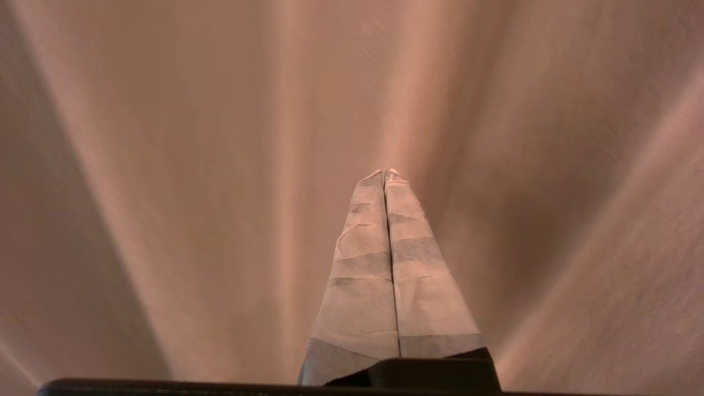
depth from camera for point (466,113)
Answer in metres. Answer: 0.353 metres.
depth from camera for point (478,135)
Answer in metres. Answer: 0.357 metres.
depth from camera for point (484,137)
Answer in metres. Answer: 0.356 metres.
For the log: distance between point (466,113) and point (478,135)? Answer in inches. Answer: 1.0 inches.
